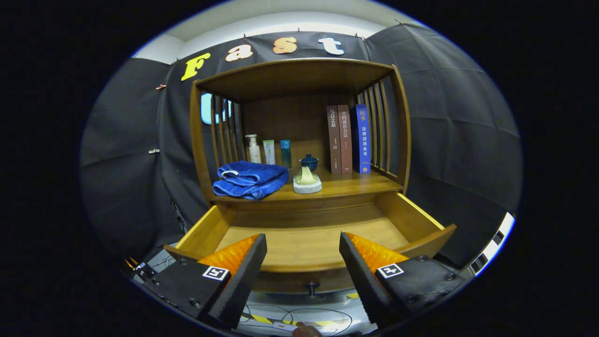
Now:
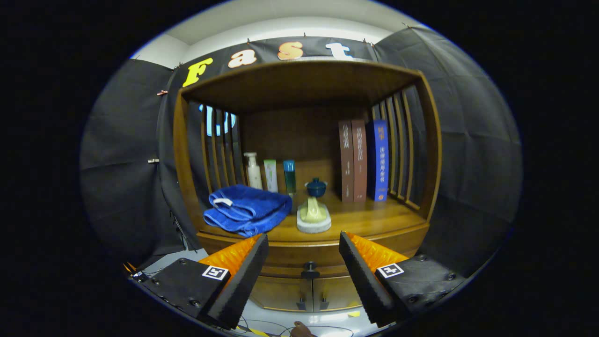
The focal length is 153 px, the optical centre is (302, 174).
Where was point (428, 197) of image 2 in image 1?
[403, 168]
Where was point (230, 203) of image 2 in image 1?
[237, 173]
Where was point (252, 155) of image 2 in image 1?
[252, 136]
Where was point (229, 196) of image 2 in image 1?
[235, 169]
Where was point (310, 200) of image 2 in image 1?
[303, 168]
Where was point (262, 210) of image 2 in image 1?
[265, 176]
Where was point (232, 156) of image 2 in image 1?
[235, 139]
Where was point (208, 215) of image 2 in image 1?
[218, 185]
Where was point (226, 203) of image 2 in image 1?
[234, 173]
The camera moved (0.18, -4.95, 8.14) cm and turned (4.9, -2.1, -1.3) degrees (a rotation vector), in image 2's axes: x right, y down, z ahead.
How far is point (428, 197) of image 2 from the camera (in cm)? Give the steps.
In image 1: (403, 168)
Lens distortion: too large to triangulate
Depth ≈ 24.0 cm
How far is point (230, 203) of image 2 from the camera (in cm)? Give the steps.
In image 1: (237, 173)
Lens distortion: too large to triangulate
Depth ≈ 32.4 cm
